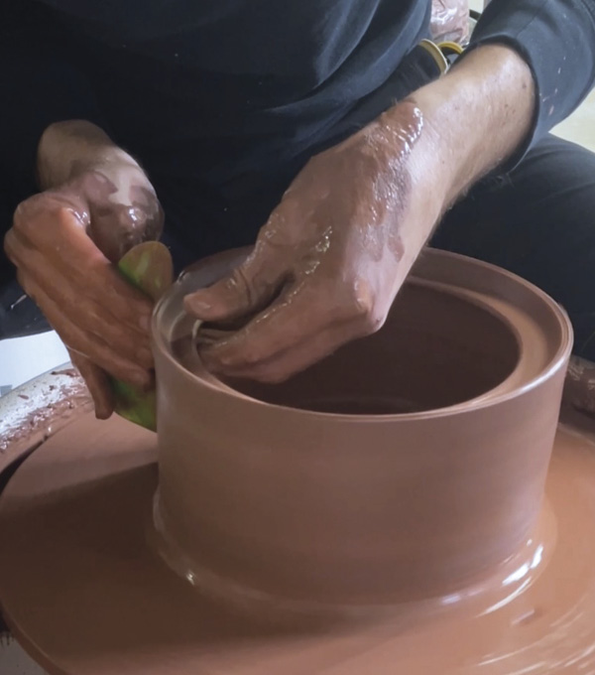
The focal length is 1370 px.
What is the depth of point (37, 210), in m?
0.83
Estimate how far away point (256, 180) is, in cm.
100.5
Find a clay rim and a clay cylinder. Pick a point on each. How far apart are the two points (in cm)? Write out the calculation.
Clay rim: at (413, 416), depth ≈ 67.4 cm
Clay cylinder: at (367, 445), depth ≈ 67.3 cm
Difference in the image plane ≈ 2.7 cm
Depth difference = 67.4 - 67.3 = 0.1 cm
Straight-line distance = √(difference in the image plane² + depth difference²) = √(2.7² + 0.1²) = 2.7 cm
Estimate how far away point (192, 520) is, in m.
0.74
